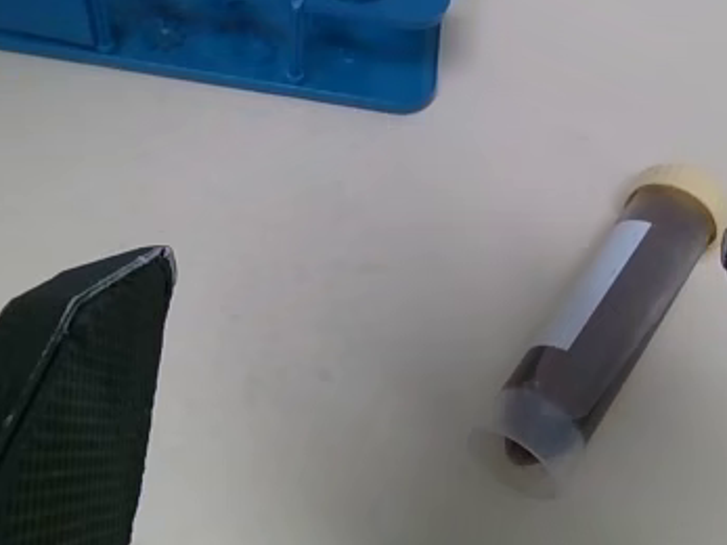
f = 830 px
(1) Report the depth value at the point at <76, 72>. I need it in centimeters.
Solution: Relative to the camera, the point at <76, 72> sits at a depth of 30.0 centimeters.
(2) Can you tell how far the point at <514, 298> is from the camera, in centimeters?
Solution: The distance from the camera to the point at <514, 298> is 26.1 centimeters.
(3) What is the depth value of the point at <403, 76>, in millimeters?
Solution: The point at <403, 76> appears at a camera distance of 305 millimeters.
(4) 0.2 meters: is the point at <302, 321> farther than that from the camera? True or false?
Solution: true
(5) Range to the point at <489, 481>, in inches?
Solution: In this image, the depth of the point at <489, 481> is roughly 8.8 inches.
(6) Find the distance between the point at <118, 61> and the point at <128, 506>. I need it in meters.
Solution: The distance separating the point at <118, 61> and the point at <128, 506> is roughly 0.242 meters.
